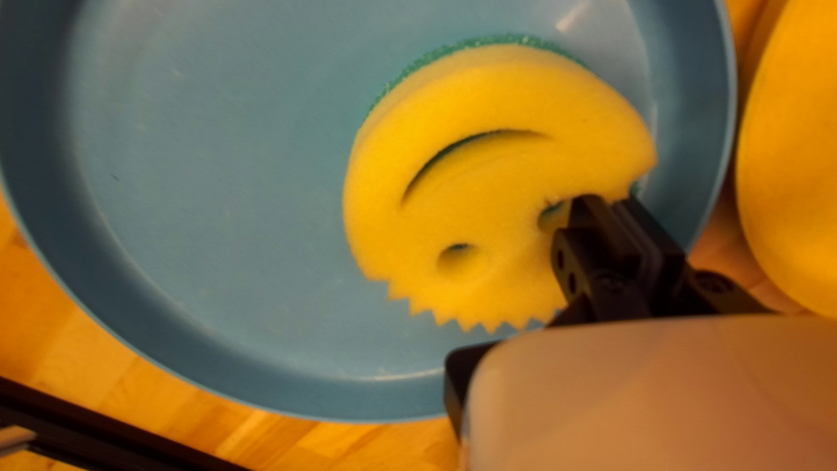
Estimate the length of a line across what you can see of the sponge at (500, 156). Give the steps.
Actual size ~ 9.6 cm
Edge pixels: (408, 301), (564, 58)
Size in pixels = sqrt((564 - 408)**2 + (301 - 58)**2) = 289 px
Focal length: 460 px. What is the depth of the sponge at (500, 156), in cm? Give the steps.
Distance from the camera = focal length * actual size / size in pixels = 460 * 9.6 / 289 = 15.3 cm
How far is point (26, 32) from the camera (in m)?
0.138
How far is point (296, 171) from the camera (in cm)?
18.2
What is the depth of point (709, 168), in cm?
16.4
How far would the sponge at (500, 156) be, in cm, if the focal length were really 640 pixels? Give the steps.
Distance from the camera = focal length * actual size / size in pixels = 640 * 9.6 / 289 = 21.3 cm
